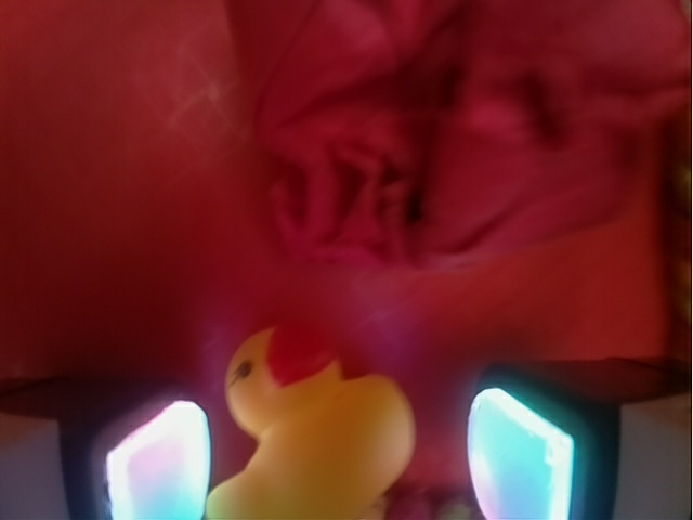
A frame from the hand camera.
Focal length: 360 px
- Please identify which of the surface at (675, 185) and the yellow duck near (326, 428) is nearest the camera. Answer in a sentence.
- In this photo, of the surface at (675, 185) and the yellow duck near (326, 428), the one closer to the camera is the yellow duck near (326, 428).
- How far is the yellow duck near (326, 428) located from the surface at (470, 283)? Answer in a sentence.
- The direct distance between the yellow duck near (326, 428) and the surface at (470, 283) works out to 1.6 inches.
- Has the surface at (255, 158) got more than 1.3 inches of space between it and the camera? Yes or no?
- yes
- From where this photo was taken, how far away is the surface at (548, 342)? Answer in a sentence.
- From the look of it, the surface at (548, 342) is 3.1 inches from the camera.
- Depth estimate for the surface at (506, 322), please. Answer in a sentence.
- The camera is separated from the surface at (506, 322) by 2.9 inches.
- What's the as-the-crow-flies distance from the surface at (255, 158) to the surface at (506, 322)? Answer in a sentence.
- The segment joining the surface at (255, 158) and the surface at (506, 322) has a length of 2.3 inches.
